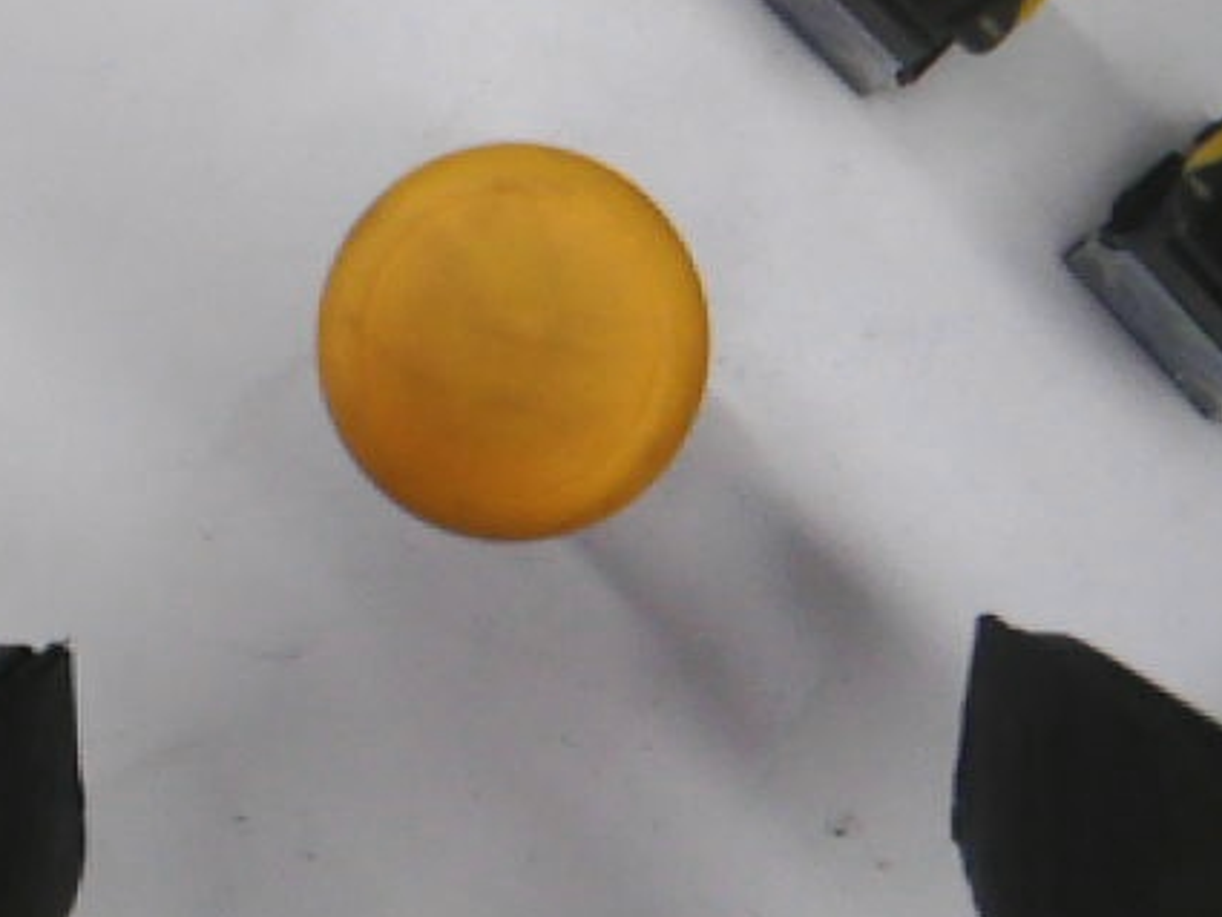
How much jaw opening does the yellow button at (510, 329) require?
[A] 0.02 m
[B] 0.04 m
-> [B]
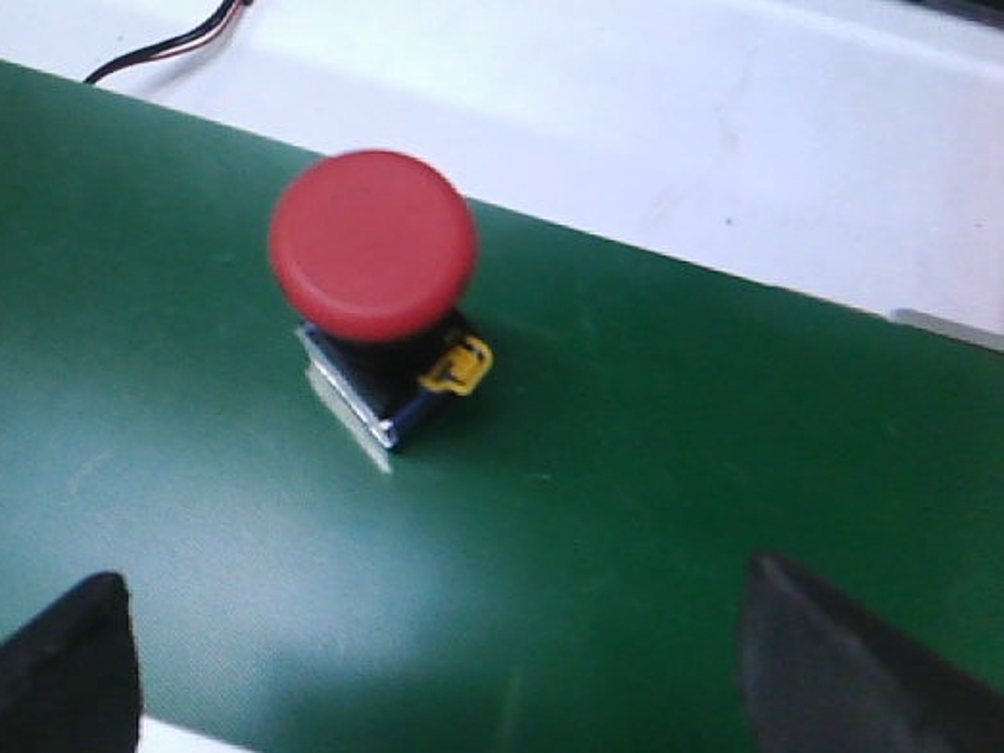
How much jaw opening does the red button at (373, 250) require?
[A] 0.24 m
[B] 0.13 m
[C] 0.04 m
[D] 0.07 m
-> [C]
